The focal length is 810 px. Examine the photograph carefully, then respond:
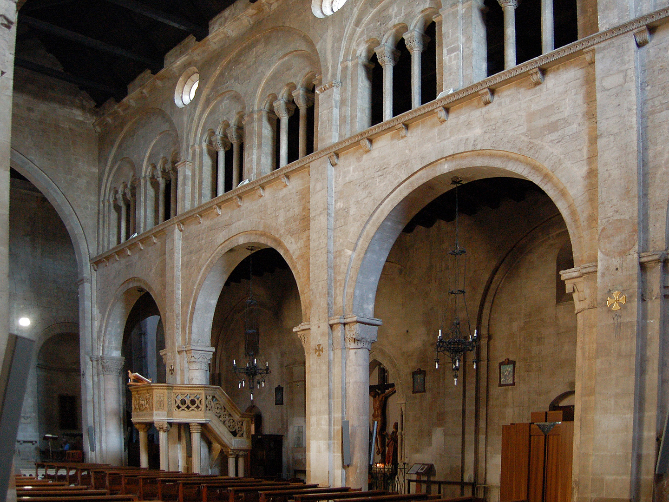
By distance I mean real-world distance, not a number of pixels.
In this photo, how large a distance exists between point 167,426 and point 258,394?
6847 millimetres

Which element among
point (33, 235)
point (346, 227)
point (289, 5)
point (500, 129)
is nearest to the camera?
point (500, 129)

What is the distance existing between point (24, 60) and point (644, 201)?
18.4 meters

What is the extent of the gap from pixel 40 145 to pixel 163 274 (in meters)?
6.36

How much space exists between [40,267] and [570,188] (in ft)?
71.6

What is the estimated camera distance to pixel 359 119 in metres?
15.3

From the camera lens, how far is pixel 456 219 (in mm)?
15033

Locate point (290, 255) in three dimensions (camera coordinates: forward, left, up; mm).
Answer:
(16304, 885, -89)

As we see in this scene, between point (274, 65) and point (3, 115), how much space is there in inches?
451

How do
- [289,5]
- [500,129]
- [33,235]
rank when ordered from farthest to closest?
1. [33,235]
2. [289,5]
3. [500,129]

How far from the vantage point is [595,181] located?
11.0 metres

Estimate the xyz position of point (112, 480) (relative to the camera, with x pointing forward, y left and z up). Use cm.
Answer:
(1551, 424, -438)

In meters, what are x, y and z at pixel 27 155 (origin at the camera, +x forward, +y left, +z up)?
(23.39, 8.83, 2.75)

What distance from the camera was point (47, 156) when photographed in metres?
23.8

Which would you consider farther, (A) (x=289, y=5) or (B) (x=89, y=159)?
(B) (x=89, y=159)

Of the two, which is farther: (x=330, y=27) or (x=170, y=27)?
(x=170, y=27)

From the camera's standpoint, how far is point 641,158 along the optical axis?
10418 millimetres

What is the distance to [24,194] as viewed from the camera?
1124 inches

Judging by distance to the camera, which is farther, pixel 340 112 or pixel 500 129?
pixel 340 112

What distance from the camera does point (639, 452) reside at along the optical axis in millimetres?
9659

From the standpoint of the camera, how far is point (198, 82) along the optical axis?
20766 mm

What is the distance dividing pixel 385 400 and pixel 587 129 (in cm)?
1224

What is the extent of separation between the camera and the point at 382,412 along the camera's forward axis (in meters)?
21.9
